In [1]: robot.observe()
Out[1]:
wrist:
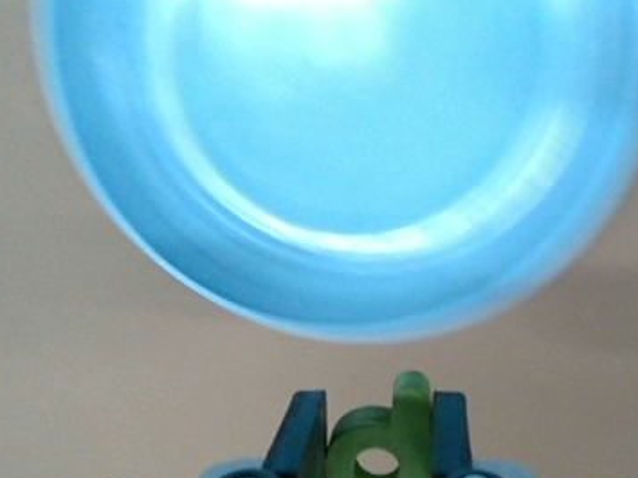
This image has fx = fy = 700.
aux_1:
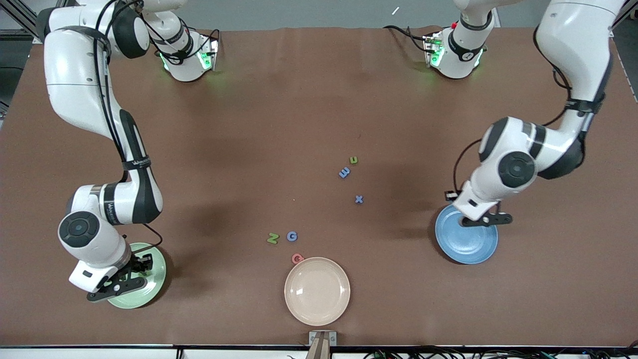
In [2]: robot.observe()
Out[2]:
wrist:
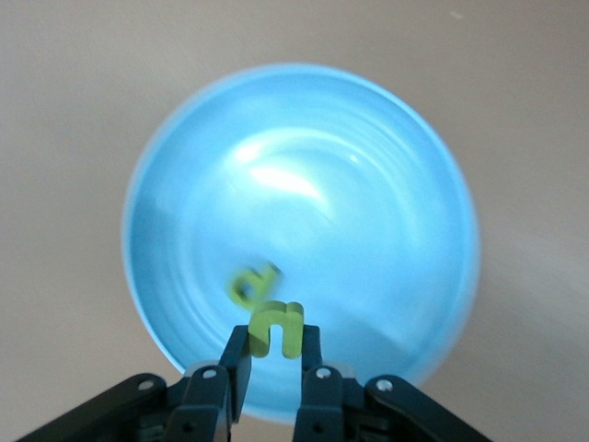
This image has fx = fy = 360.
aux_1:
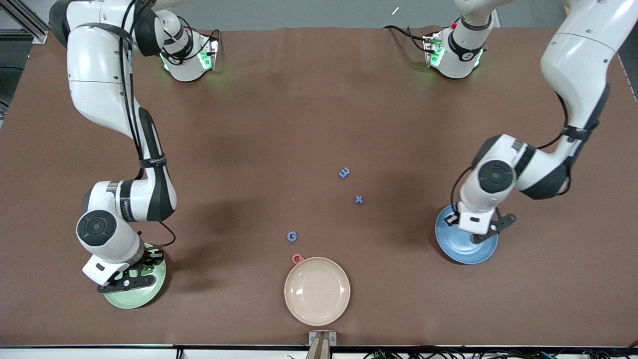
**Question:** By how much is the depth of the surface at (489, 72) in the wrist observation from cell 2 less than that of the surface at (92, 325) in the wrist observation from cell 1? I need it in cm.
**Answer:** 10.6

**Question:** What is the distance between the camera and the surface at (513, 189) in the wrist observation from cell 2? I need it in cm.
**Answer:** 20.3

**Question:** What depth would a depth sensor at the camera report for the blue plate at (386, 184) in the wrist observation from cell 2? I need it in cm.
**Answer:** 20.8

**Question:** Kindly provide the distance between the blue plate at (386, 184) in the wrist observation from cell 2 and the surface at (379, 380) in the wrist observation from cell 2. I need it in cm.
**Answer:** 12.3

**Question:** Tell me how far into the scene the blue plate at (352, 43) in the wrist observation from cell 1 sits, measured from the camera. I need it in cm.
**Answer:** 23.7

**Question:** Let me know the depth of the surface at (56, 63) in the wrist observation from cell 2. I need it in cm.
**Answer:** 24.4

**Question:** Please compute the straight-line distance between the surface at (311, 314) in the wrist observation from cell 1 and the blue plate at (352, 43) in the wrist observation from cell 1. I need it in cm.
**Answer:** 9.6

